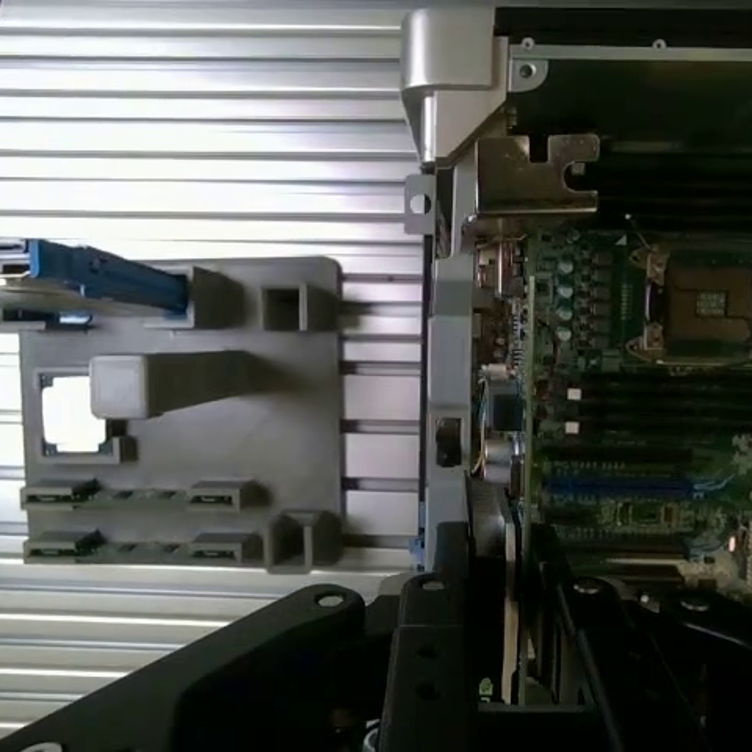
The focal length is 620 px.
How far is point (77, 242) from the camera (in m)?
0.418
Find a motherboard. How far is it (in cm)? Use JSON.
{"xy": [726, 384], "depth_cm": 38.4}
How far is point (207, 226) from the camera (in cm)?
41.6
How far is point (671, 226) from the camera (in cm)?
38.1
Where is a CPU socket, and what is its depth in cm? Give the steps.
Location: (708, 293)
Edges: (702, 365), (707, 243)
Size in pixels = √((707 − 702)² + (365 − 243)²) = 122 px
Real size ≈ 7.6 cm
Distance from the camera = focal length × real size / size in pixels = 620 × 7.6 / 122 = 38.6 cm
